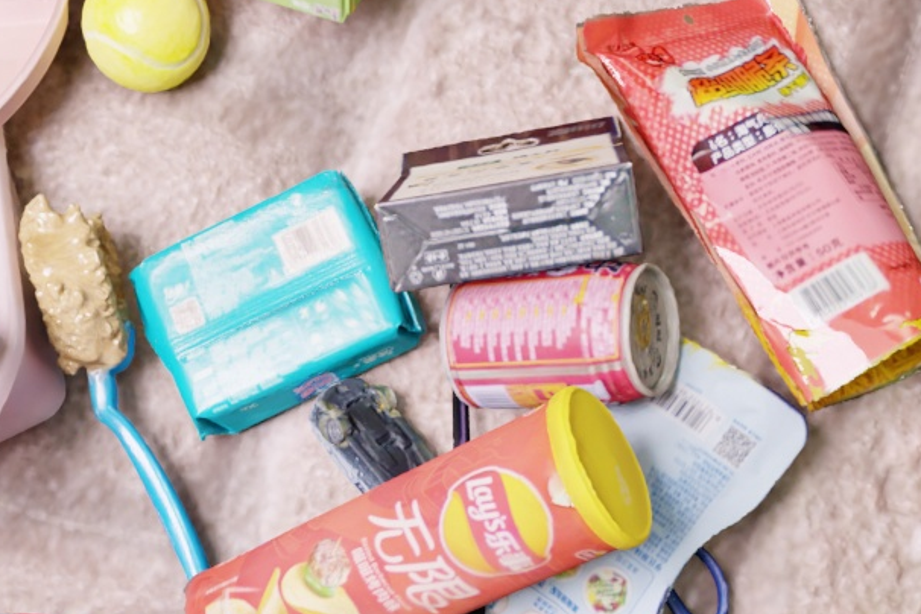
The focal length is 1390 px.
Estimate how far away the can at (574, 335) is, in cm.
64.4
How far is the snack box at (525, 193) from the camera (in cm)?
65.8
